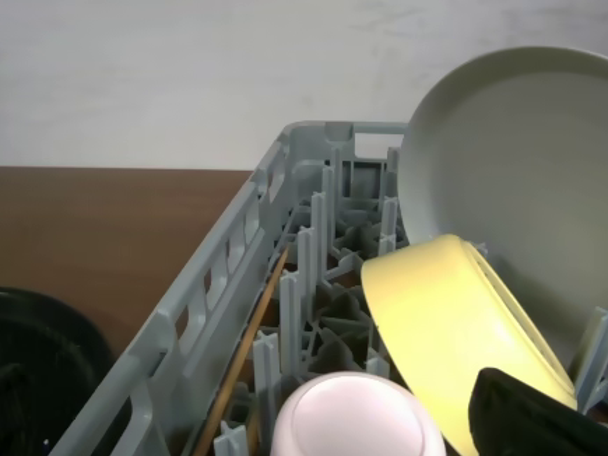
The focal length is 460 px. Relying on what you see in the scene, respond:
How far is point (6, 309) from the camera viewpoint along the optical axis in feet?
1.189

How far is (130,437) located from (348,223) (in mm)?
321

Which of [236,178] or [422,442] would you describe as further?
[236,178]

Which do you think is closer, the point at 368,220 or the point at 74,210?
the point at 368,220

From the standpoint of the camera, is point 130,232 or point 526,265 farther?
point 130,232

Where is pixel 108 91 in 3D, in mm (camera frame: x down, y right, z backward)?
(-193, -276, -610)

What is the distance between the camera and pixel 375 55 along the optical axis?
0.558 m

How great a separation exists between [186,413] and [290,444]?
4.43 inches

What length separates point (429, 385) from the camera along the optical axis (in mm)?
190

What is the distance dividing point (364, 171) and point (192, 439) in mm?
331

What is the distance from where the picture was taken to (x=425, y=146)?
12.50 inches

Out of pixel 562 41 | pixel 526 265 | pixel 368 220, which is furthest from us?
pixel 562 41

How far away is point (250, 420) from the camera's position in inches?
10.44

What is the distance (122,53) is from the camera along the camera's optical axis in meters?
0.583

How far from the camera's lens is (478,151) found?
0.974ft

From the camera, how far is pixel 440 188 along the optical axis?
32.7 centimetres

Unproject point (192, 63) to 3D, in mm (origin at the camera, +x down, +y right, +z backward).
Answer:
(-216, -147, -581)

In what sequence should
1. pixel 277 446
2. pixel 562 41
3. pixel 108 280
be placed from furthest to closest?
pixel 562 41, pixel 108 280, pixel 277 446

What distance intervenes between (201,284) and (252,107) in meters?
0.395

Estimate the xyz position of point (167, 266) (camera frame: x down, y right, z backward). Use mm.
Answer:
(38, -137, -441)

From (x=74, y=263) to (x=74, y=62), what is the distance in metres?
0.318

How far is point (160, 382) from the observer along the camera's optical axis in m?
0.213

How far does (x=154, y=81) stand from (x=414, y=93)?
34.1 cm
